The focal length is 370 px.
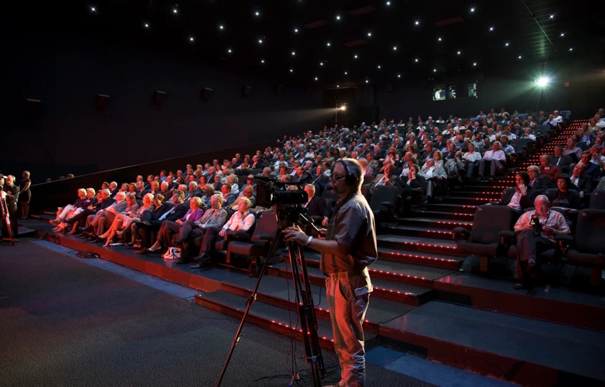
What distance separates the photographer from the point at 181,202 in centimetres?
602

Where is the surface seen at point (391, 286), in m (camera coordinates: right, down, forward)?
(0.81, 0.85, 3.36)

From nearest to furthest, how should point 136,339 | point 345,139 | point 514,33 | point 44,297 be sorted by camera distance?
point 136,339 → point 44,297 → point 514,33 → point 345,139

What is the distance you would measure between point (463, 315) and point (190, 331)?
2156 mm

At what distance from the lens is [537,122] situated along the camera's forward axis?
9836mm

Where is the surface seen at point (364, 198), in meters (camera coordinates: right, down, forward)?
(0.30, 0.03, 1.78)

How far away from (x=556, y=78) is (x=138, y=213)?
13.4 metres

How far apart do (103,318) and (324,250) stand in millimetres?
2484

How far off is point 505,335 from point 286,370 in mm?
1485

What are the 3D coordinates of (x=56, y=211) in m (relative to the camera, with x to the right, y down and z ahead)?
(-6.06, 0.45, 9.11)

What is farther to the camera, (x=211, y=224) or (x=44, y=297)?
(x=211, y=224)

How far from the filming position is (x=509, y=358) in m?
2.15

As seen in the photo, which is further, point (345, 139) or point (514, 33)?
point (345, 139)

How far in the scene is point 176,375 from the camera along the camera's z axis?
87.3 inches

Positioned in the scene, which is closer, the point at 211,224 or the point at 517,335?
the point at 517,335

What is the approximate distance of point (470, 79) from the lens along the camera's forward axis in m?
14.1

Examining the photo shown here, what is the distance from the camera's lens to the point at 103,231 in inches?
256

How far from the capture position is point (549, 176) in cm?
484

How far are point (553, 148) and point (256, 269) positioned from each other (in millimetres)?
7333

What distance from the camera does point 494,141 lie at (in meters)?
7.07

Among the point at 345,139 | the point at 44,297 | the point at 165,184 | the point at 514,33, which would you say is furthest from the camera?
the point at 345,139

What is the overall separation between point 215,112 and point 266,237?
9762 millimetres

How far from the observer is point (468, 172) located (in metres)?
6.64
